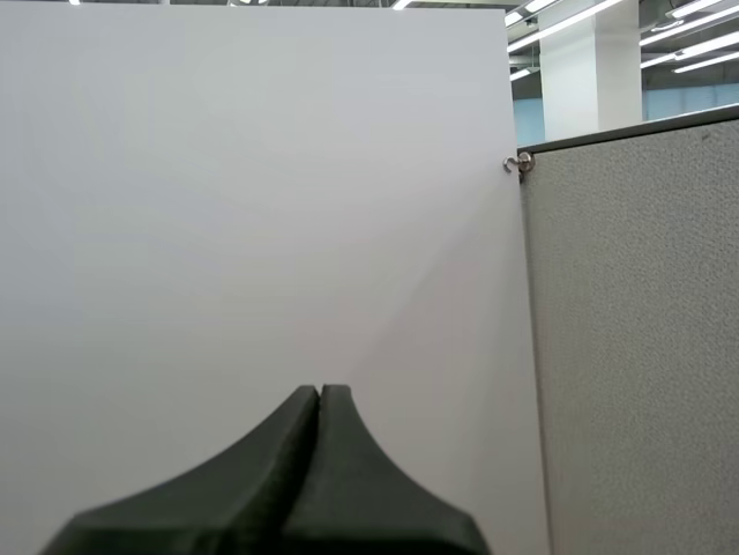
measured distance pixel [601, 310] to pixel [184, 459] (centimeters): 41.3
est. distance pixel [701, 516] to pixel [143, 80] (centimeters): 58.9
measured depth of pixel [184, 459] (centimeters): 37.7
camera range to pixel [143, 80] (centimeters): 33.4
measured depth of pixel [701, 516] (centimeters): 39.3
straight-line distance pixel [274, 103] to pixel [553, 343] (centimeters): 39.2
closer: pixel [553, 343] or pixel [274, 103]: pixel [274, 103]
